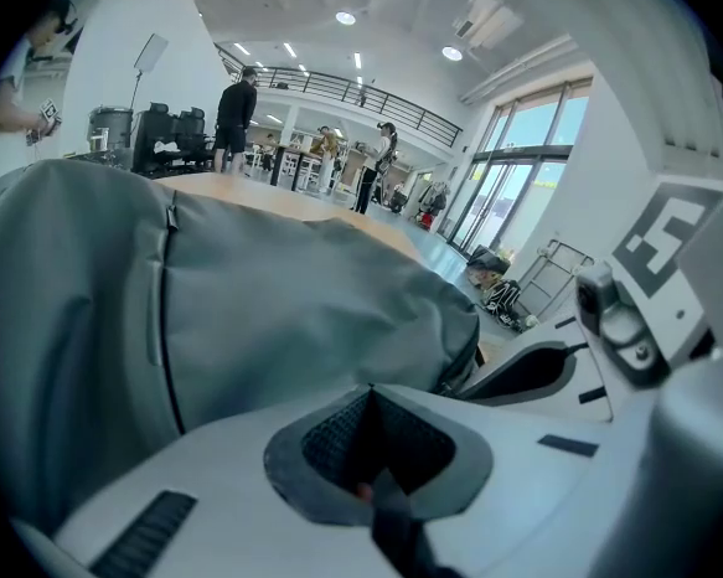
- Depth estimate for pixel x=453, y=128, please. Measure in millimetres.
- Close to 4048 millimetres.
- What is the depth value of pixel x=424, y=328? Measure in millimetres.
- Close to 149 millimetres.
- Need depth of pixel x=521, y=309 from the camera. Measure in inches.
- Its depth is about 65.8 inches.
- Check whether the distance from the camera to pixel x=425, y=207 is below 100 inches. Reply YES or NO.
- NO.
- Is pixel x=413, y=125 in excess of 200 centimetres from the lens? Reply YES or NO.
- YES.
